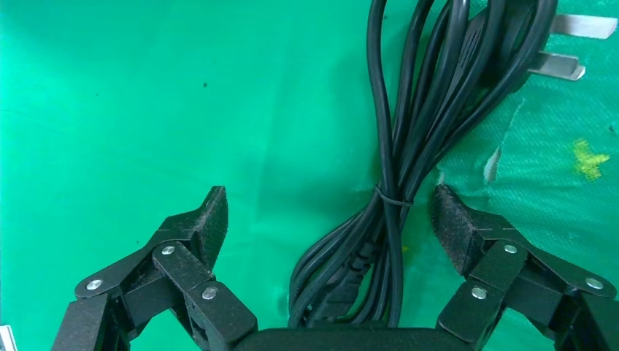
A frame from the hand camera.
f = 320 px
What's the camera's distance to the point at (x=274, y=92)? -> Roughly 0.17m
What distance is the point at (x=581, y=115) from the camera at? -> Roughly 0.12m
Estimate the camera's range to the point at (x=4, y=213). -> Roughly 0.30m
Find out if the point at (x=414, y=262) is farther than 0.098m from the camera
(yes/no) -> Yes
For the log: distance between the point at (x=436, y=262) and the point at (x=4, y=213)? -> Roughly 0.38m
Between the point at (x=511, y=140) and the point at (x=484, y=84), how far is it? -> Roughly 0.03m
